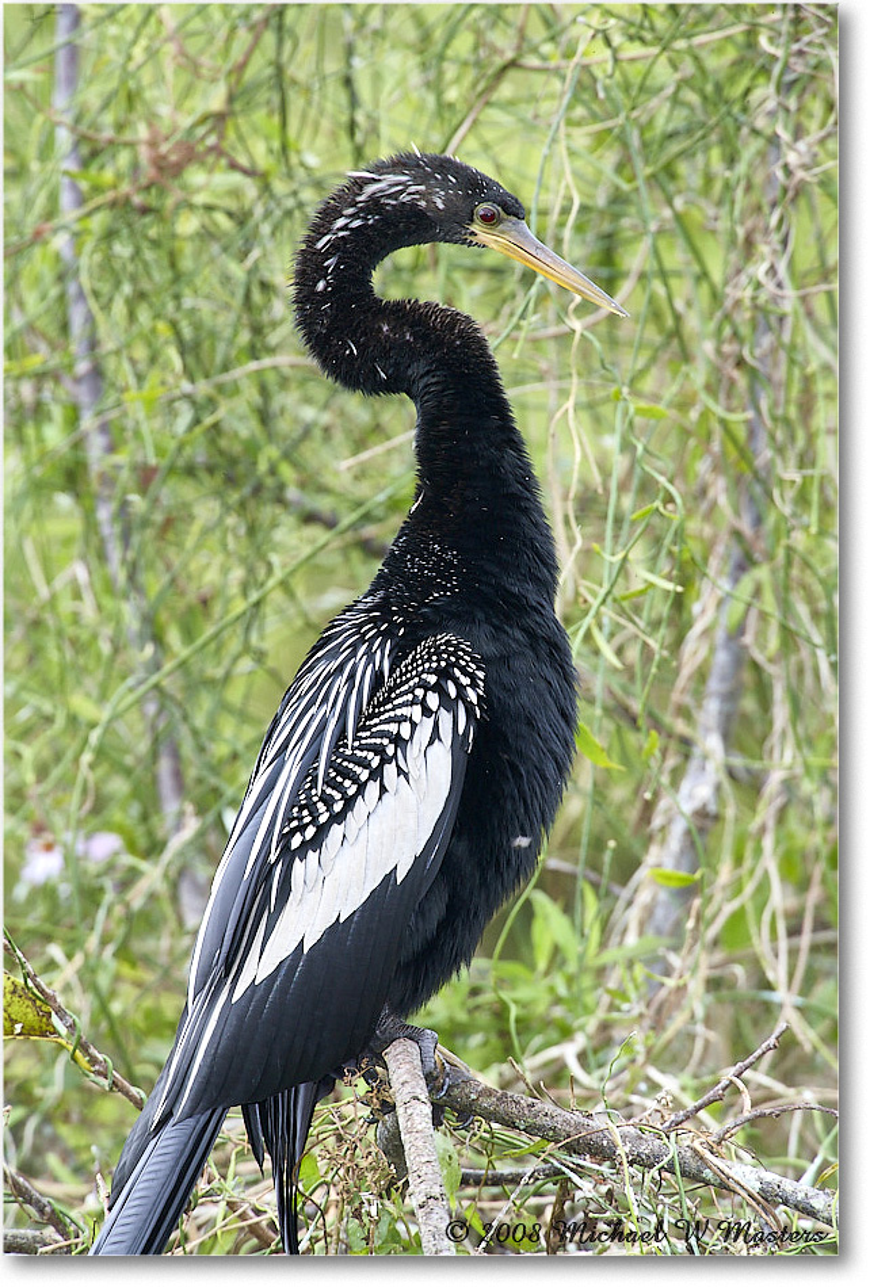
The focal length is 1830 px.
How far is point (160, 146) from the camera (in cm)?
131.6
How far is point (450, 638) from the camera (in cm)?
96.1
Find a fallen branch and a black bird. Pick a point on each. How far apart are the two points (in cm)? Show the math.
Fallen branch: pixel (633, 1145), depth ≈ 94.0 cm
Black bird: pixel (377, 730), depth ≈ 93.8 cm
Difference in the image plane ≈ 25.1 cm
Depth difference = 94.0 - 93.8 = 0.2 cm
Straight-line distance = √(difference in the image plane² + depth difference²) = √(25.1² + 0.2²) = 25.1 cm
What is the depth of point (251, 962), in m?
0.913
